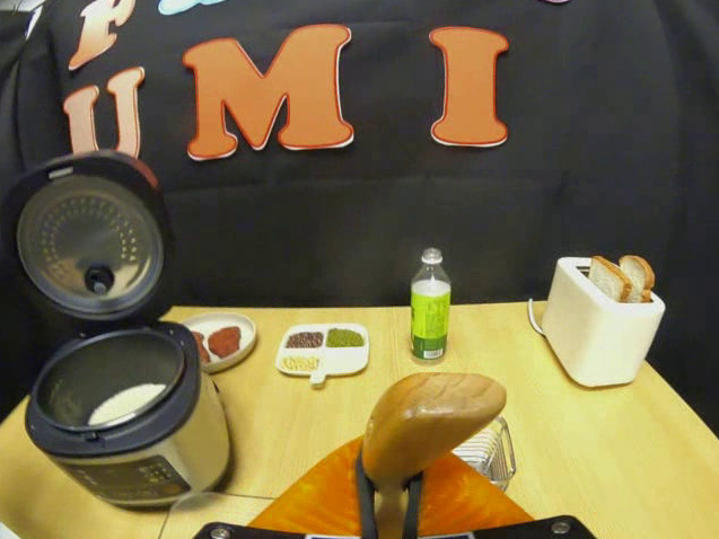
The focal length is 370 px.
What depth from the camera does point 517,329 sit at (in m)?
0.647

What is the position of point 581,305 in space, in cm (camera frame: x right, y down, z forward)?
(32.6, 5.8, 45.4)

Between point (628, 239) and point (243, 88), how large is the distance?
94.9 cm

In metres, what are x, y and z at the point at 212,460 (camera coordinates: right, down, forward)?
(-0.159, 0.227, 0.307)

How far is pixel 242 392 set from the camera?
1.712 ft

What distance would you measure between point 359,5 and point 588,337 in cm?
80.2

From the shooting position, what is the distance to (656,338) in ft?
2.218

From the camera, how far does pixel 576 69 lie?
21.96 inches

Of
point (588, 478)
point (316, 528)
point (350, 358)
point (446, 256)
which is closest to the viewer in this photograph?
point (316, 528)

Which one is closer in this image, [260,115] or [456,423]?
[456,423]

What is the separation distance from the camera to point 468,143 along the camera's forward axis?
0.663 meters

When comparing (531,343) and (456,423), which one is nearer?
(456,423)

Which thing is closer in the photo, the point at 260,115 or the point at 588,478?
the point at 588,478

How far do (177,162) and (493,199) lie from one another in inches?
27.31

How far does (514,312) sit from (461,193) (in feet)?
1.014

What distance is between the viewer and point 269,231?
75.5cm

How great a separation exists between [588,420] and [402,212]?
0.557 m

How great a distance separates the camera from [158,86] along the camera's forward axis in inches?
24.10

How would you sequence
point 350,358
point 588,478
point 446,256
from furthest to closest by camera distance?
1. point 446,256
2. point 350,358
3. point 588,478

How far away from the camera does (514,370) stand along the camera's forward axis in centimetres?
52.3

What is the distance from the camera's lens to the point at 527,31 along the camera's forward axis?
0.538 meters

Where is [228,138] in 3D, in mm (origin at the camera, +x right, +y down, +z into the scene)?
(-274, -308, 666)

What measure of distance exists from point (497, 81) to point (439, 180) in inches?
10.84
